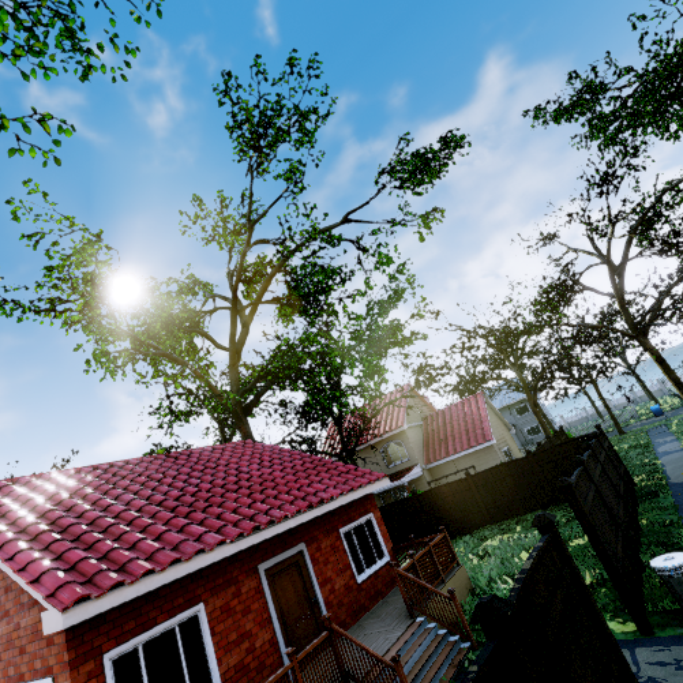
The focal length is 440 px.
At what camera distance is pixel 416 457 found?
106 ft

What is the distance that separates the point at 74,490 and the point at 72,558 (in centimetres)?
367

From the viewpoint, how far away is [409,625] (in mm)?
10160

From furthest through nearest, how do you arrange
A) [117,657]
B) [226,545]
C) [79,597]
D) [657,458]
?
1. [657,458]
2. [226,545]
3. [117,657]
4. [79,597]

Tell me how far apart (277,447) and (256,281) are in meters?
17.9

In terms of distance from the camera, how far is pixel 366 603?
1237 cm

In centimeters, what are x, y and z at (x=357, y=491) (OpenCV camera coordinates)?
(40, 442, 1340)

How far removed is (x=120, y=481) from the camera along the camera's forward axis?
1140cm

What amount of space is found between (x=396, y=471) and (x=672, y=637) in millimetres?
25579

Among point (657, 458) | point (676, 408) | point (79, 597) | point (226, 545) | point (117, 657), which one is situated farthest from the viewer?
point (676, 408)

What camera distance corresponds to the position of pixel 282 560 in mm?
10731

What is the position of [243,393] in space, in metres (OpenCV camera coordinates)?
(-5.48, 2.78, 23.70)

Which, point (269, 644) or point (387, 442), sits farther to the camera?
point (387, 442)

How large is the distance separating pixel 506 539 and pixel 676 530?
20.9 ft

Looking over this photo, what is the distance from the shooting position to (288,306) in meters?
27.0

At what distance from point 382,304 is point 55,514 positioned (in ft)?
50.0

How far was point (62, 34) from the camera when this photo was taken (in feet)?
34.4

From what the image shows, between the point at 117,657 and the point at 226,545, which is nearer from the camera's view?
the point at 117,657

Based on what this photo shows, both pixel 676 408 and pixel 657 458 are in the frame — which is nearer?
pixel 657 458

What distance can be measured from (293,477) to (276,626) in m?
4.25

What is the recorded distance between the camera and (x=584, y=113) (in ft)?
107

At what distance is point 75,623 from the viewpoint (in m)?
6.25

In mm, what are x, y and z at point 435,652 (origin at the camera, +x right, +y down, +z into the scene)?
(1833, 6248, 9444)
